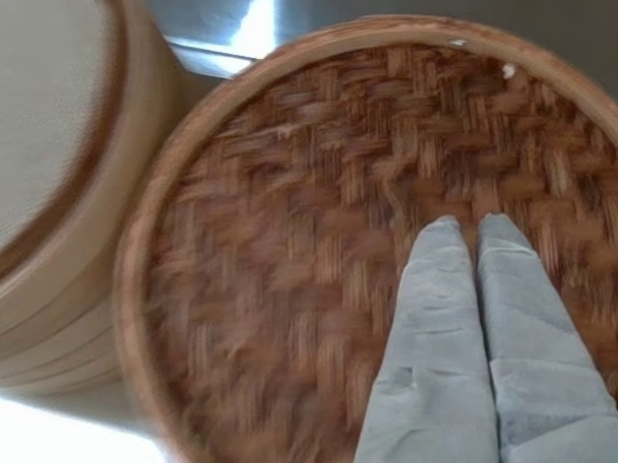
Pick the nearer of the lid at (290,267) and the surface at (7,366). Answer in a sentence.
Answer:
It's the lid at (290,267).
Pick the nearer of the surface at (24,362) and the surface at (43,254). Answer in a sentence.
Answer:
It's the surface at (43,254).
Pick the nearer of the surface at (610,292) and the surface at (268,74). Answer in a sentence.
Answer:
It's the surface at (610,292).
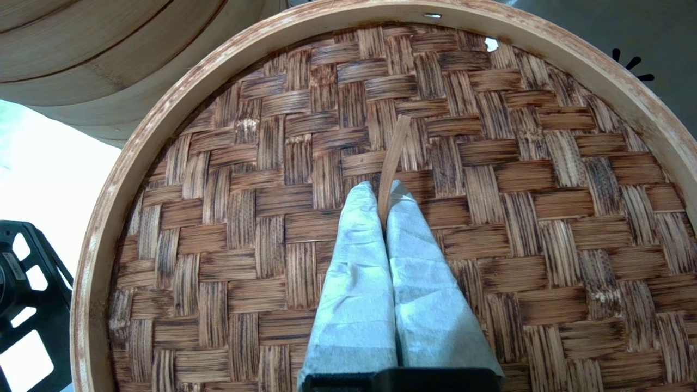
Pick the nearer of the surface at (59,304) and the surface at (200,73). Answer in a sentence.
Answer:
It's the surface at (200,73).
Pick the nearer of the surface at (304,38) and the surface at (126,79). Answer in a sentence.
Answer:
It's the surface at (304,38).
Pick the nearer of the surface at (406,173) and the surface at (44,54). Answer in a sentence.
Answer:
It's the surface at (406,173).
